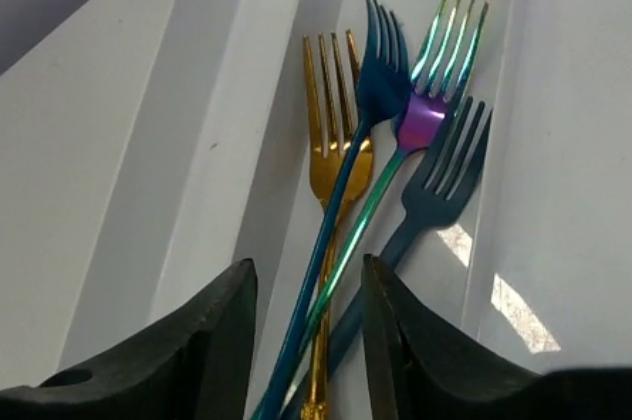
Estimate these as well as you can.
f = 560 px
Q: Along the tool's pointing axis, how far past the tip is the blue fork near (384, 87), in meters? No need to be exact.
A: About 0.09m along the axis.
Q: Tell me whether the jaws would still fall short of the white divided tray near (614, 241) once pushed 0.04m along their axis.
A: no
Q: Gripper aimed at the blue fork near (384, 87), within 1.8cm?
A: no
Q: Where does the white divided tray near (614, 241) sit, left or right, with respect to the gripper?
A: From what I can see, right.
